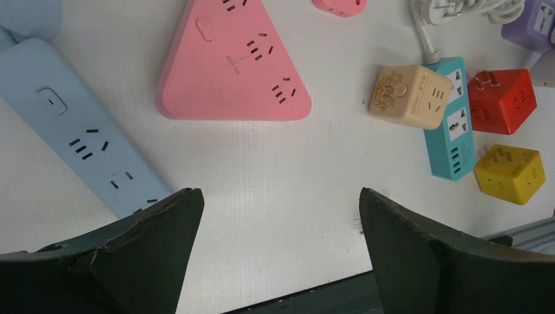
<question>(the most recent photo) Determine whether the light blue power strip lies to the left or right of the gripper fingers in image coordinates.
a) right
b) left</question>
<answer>b</answer>
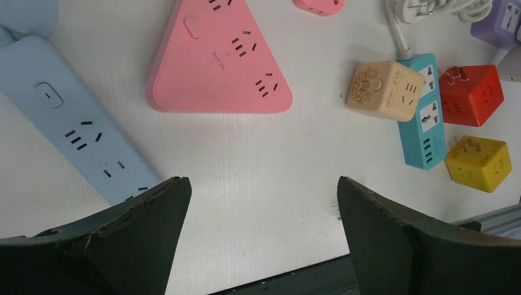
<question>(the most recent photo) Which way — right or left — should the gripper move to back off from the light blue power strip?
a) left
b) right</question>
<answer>b</answer>
